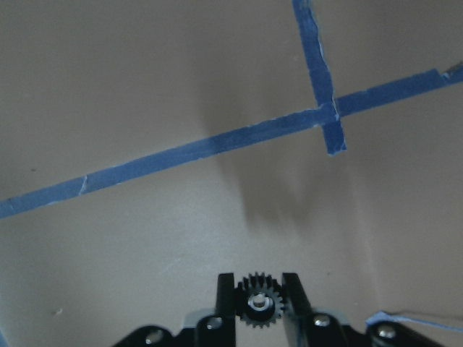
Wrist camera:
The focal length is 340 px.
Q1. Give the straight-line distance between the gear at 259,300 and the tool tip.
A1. 0.3cm

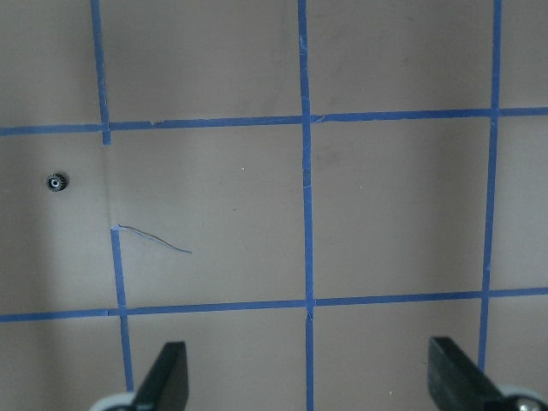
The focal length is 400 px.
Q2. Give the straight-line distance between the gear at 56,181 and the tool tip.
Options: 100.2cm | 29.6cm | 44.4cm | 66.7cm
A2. 44.4cm

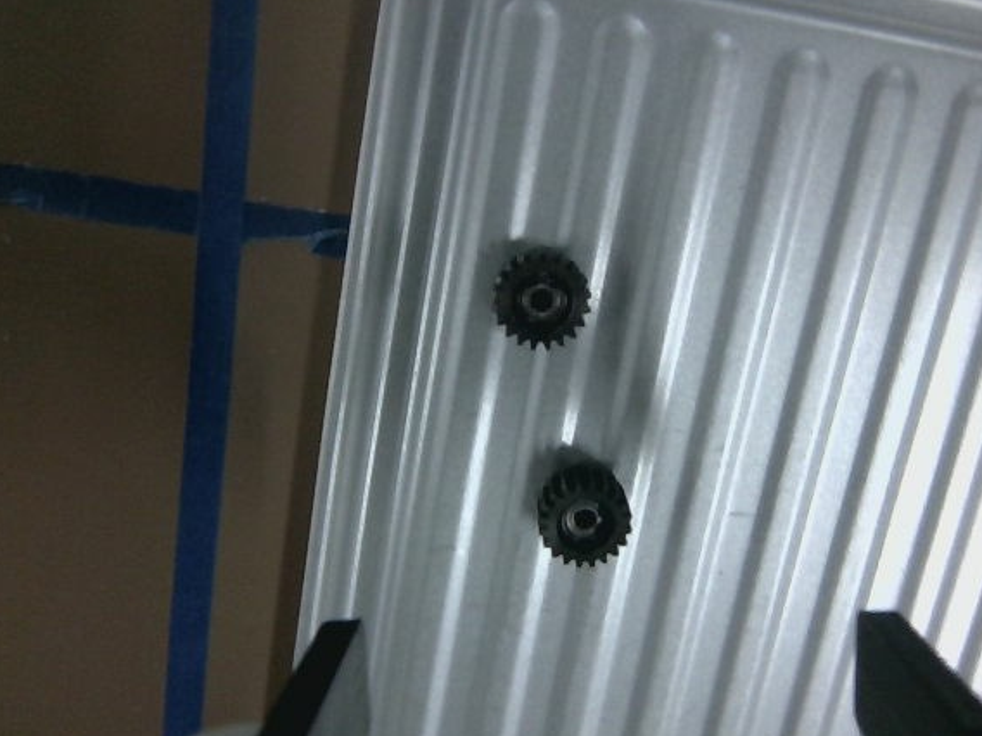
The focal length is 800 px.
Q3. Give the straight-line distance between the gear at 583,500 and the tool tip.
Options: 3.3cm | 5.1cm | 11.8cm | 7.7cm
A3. 3.3cm

